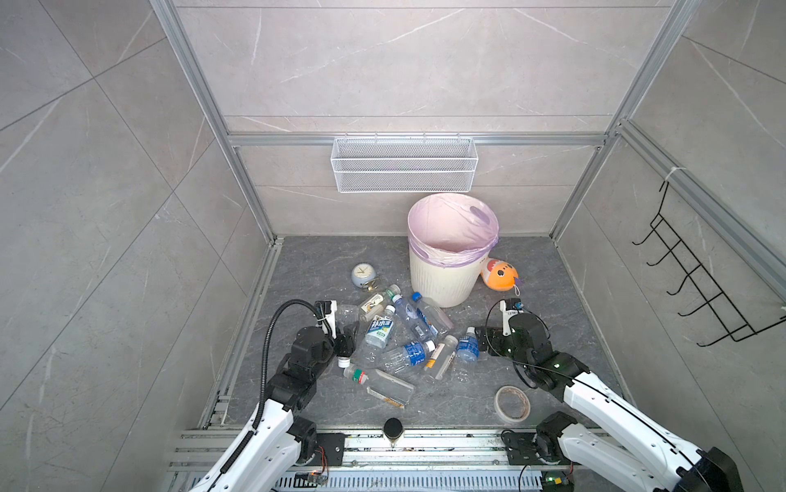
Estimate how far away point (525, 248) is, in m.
1.20
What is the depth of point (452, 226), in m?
1.00
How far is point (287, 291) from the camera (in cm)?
106.6
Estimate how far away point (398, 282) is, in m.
1.09
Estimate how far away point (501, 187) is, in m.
1.08
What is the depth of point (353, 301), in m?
1.03
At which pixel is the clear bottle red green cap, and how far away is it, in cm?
(386, 387), 85.2 cm
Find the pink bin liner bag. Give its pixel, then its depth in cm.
(447, 230), 103.4 cm
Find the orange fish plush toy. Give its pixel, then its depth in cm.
(502, 276), 98.6 cm
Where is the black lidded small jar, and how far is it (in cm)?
(392, 427), 70.5 cm
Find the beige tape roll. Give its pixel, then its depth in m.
(511, 403), 0.828 m
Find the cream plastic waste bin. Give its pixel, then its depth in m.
(447, 285), 0.899 m
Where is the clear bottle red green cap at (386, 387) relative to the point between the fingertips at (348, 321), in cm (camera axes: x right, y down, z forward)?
10.1, 19.5, 3.9
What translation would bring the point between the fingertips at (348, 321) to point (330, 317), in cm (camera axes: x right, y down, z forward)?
-2.8, -2.8, -9.7
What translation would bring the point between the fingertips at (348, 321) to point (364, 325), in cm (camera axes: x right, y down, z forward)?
2.5, 4.5, 15.6
